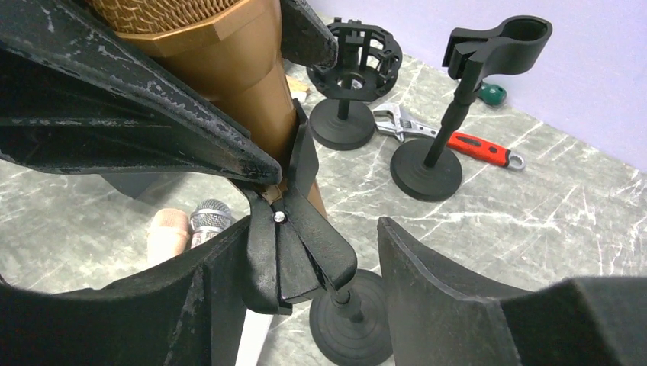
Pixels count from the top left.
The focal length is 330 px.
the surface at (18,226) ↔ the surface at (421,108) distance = 0.63 m
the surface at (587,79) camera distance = 0.50 m
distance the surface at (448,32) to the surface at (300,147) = 0.57 m
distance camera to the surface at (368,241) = 0.45 m
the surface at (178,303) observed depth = 0.07 m
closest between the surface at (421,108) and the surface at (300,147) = The surface at (300,147)
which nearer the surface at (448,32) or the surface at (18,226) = The surface at (18,226)
